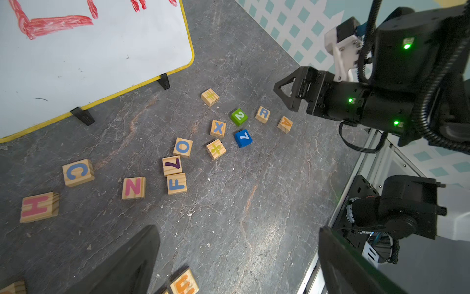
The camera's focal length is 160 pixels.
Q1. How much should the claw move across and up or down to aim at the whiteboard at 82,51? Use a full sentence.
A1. The horizontal and vertical correction to target the whiteboard is 235 mm to the left and 91 mm up.

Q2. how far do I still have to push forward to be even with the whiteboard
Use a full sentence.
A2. Projected onto the approach axis, the distance from the fingertips to the whiteboard comes to 218 mm.

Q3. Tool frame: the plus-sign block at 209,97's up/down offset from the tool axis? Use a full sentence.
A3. To bring the jaws onto the plus-sign block at 209,97 vertically in the wrist view, the gripper should travel 5 mm up.

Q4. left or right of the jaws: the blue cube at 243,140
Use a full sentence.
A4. The blue cube at 243,140 is positioned to the gripper's right.

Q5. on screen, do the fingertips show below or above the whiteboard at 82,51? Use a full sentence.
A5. The fingertips appear below the whiteboard at 82,51 in the picture.

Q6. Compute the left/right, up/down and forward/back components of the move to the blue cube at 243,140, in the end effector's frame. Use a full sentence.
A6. Move the gripper 15 mm to the right, 68 mm down and 257 mm forward.

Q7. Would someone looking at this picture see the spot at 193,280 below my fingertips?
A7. Yes.

